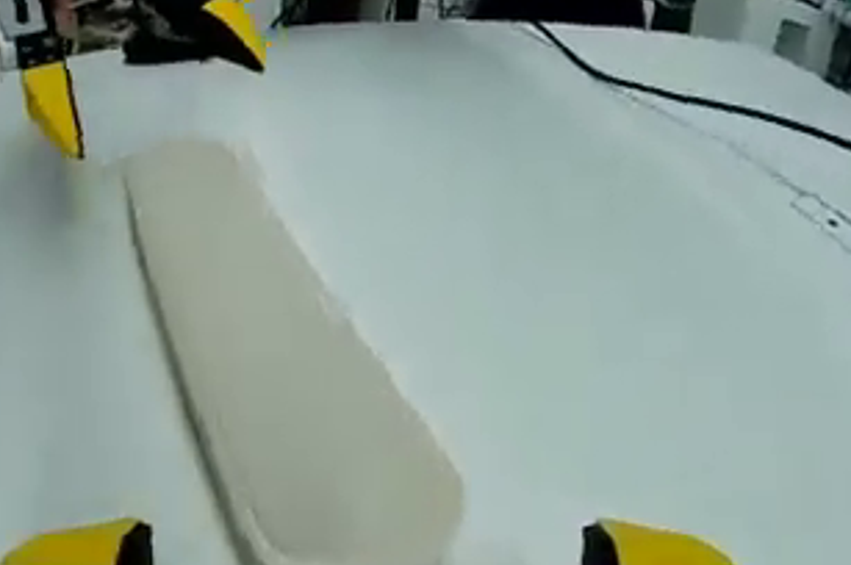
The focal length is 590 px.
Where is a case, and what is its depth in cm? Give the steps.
Position in the image: (275, 366)
Opposite edges: (181, 400), (358, 337)
Apparent size = √((358 - 181)² + (400 - 337)²) = 188 px
True size ≈ 6.9 cm
Distance from the camera = focal length · true size / apparent size = 590 · 6.9 / 188 = 21.7 cm
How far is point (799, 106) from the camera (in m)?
0.565
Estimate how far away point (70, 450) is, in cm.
16.9
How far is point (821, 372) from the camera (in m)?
0.210
